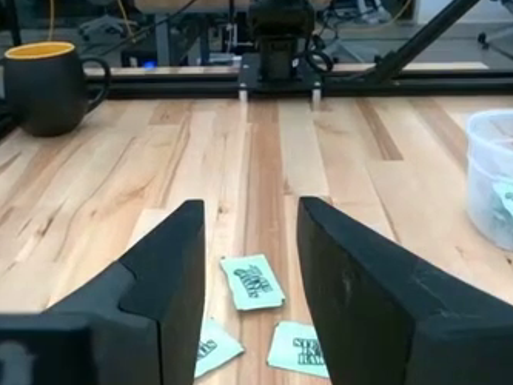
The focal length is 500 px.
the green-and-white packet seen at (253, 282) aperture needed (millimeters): 34
